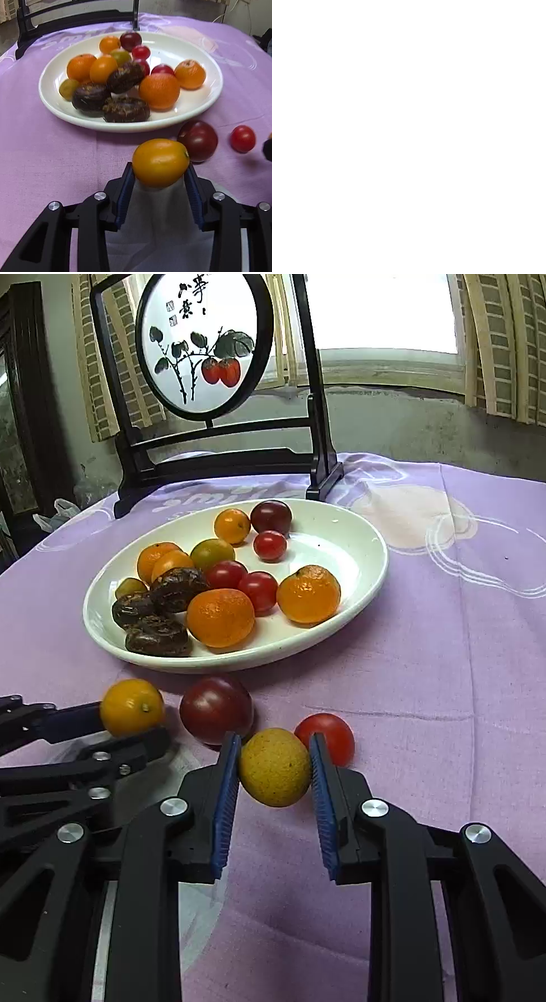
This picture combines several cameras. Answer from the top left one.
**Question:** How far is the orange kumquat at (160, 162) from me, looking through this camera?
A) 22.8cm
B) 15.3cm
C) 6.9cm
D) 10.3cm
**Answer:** D) 10.3cm

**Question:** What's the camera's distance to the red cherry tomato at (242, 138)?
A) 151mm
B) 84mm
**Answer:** A) 151mm

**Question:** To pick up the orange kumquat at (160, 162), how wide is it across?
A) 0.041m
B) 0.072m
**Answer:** A) 0.041m

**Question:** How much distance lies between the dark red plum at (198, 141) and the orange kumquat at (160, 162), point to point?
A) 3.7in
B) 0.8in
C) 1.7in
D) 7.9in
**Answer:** C) 1.7in

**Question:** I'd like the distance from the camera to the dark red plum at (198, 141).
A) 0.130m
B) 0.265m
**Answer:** A) 0.130m

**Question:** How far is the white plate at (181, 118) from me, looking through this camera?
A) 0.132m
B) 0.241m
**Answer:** A) 0.132m

